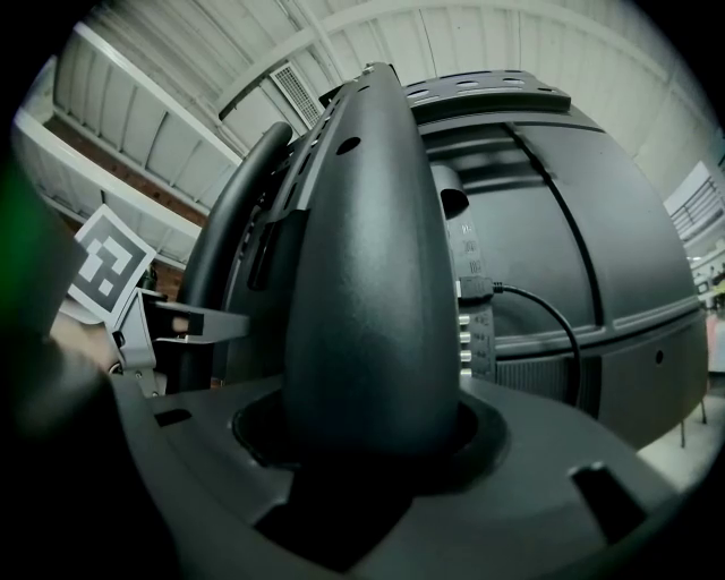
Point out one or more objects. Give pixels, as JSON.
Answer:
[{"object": "cable", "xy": [554, 317]}]

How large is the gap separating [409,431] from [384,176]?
0.145 m

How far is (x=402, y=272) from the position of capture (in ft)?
0.288

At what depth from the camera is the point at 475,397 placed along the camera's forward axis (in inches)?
3.02

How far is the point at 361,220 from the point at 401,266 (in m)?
0.035

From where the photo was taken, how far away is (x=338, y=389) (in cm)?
7.4

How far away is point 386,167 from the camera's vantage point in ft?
0.332

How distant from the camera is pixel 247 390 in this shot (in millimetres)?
80

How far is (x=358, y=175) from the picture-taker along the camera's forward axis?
0.333 feet

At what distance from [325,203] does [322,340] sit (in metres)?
0.086

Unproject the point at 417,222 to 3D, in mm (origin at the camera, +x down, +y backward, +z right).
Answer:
(-38, -96, 32)

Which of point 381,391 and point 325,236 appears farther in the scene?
point 325,236

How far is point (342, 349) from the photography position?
0.257 feet

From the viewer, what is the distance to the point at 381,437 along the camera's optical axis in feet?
0.213

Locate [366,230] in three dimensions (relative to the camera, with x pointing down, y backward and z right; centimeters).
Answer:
(-3.1, -9.3, 0.1)

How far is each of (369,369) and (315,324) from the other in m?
0.036
